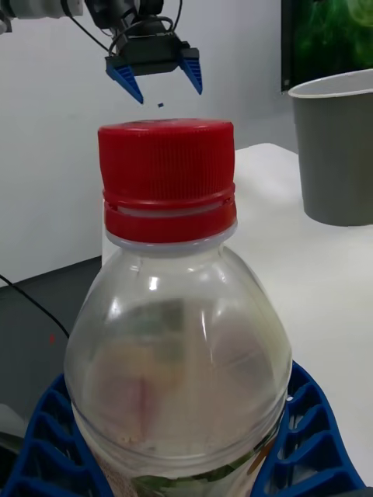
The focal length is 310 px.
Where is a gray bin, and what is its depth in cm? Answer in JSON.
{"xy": [334, 126], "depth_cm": 46.2}
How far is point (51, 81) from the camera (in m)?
1.534
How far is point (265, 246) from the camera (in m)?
0.556
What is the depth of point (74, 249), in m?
2.009
